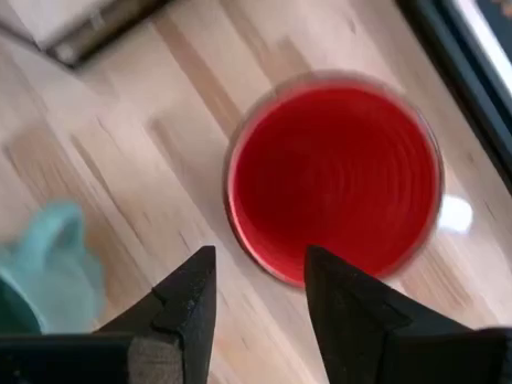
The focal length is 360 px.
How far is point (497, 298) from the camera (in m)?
0.249
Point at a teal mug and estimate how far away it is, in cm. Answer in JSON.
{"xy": [20, 287], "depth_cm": 15.1}
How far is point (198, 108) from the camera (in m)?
0.240
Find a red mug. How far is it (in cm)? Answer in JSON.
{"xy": [363, 202], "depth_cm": 16.4}
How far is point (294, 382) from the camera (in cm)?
25.6
